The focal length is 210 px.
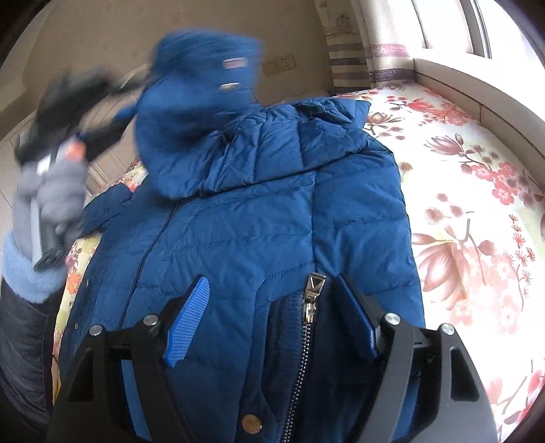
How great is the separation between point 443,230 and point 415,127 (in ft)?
0.556

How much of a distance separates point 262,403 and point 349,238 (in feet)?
0.367

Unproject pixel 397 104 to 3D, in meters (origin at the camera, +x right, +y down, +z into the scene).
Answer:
(0.210, -0.201, 0.265)

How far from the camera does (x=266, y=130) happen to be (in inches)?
9.88

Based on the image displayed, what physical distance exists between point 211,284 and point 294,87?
1116 millimetres

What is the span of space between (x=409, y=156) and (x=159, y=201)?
36.0 cm

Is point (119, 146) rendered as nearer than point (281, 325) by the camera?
No

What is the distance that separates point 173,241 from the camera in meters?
0.204

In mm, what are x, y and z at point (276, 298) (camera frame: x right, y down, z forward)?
(3, 45, 123)

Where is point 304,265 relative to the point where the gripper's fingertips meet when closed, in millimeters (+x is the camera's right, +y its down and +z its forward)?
(19, -11, 0)

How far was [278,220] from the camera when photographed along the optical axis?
0.161m

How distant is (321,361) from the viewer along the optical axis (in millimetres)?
89

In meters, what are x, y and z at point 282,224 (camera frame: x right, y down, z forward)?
(0.008, 0.000, 0.156)

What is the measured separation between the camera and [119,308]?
17.4 cm

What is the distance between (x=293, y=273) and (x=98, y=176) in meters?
2.230

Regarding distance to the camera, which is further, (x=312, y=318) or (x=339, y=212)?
(x=339, y=212)

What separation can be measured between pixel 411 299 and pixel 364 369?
0.043 metres

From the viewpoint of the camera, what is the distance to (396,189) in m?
0.137

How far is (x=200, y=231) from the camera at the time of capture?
0.631 ft

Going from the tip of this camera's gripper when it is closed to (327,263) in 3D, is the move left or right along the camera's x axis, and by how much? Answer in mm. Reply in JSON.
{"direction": "right", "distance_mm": 32}

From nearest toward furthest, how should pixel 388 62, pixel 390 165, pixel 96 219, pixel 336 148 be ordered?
1. pixel 390 165
2. pixel 336 148
3. pixel 388 62
4. pixel 96 219

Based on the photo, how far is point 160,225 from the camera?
0.833ft

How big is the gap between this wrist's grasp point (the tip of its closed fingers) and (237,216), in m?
0.076

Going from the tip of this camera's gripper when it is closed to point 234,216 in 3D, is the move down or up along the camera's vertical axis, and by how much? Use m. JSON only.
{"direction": "up", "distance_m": 0.043}

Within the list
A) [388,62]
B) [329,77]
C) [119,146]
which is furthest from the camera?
[119,146]

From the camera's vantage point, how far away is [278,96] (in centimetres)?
98.6

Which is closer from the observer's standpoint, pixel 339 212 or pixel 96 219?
pixel 339 212
